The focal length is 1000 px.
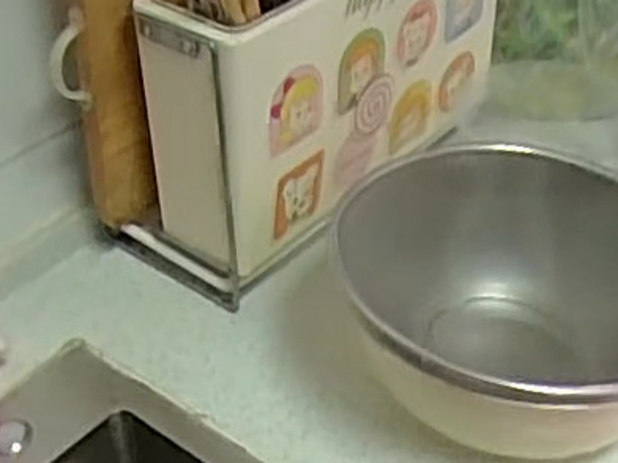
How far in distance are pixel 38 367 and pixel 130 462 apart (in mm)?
96

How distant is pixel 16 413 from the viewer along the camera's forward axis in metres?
0.697

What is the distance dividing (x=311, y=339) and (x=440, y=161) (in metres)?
0.171

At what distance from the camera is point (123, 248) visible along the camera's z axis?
83.2cm

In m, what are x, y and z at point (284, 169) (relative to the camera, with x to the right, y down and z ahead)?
(-0.018, -0.046, 0.738)

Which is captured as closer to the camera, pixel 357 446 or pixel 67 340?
pixel 357 446

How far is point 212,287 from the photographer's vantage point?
2.570 ft

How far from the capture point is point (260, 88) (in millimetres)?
682

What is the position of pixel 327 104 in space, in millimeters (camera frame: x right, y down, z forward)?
(14, -95, 743)

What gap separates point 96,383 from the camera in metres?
0.723

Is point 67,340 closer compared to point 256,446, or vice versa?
point 256,446

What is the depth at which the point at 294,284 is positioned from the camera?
827 mm

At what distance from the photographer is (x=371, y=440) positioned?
68.2 centimetres

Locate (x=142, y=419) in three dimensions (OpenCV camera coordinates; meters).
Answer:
(-0.116, 0.132, 0.701)

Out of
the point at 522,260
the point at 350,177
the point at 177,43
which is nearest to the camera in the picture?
the point at 177,43

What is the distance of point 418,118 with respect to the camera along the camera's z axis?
0.869 meters

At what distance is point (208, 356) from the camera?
747mm

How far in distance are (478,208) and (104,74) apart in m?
0.284

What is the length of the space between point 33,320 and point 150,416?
0.440ft

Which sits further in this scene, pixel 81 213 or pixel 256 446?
pixel 81 213

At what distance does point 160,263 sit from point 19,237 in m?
0.113

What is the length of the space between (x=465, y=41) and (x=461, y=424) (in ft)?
1.280

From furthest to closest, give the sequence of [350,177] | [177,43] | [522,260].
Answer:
[350,177], [522,260], [177,43]
